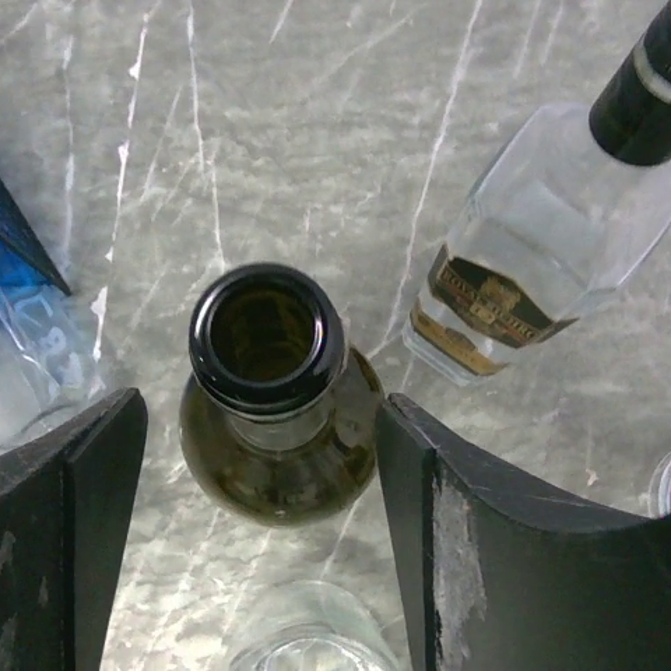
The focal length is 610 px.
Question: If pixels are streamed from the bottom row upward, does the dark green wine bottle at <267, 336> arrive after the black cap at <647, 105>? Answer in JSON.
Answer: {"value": "no"}

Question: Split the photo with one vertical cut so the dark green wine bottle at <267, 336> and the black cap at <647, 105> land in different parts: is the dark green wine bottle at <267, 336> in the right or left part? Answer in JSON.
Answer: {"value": "left"}

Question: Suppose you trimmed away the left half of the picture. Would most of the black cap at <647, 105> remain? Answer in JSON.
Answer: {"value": "yes"}

